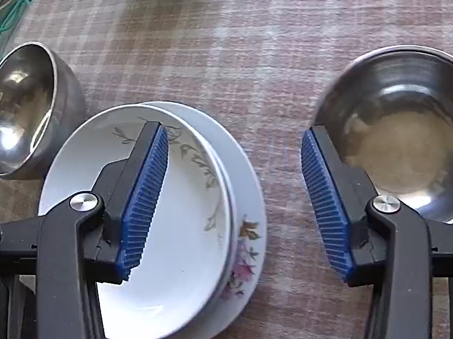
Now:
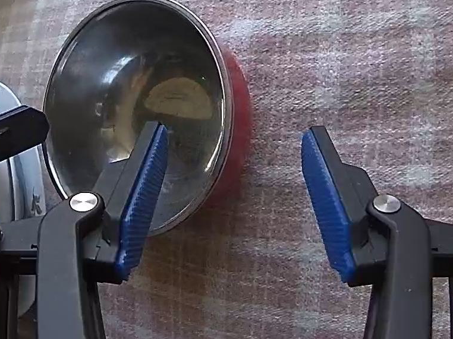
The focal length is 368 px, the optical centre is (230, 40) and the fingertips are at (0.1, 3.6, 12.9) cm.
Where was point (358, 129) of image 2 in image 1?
out of view
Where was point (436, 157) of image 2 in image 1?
out of view
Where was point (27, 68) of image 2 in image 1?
[208, 94]
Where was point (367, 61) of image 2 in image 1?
out of view
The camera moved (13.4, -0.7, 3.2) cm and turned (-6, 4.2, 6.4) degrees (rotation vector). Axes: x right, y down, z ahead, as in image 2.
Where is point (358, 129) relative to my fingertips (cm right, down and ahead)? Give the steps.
Match in image 1: out of view, so can't triangulate
Estimated depth ≈ 16.6 cm
Right of the camera ≈ 6.1 cm
Down from the camera ≈ 4.3 cm
Offset = (right, down, depth) - fingertips = (6.1, 4.3, 16.6) - (0.1, 3.6, 12.9) = (6.0, 0.7, 3.7) cm
Would closing now pinch that exact spot? no
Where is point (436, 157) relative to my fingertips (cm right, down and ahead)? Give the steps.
Match in image 1: out of view, so can't triangulate
Estimated depth ≈ 14.6 cm
Right of the camera ≈ 9.6 cm
Down from the camera ≈ 5.5 cm
Offset = (right, down, depth) - fingertips = (9.6, 5.5, 14.6) - (0.1, 3.6, 12.9) = (9.5, 1.9, 1.7) cm
Would closing now pinch that exact spot? no
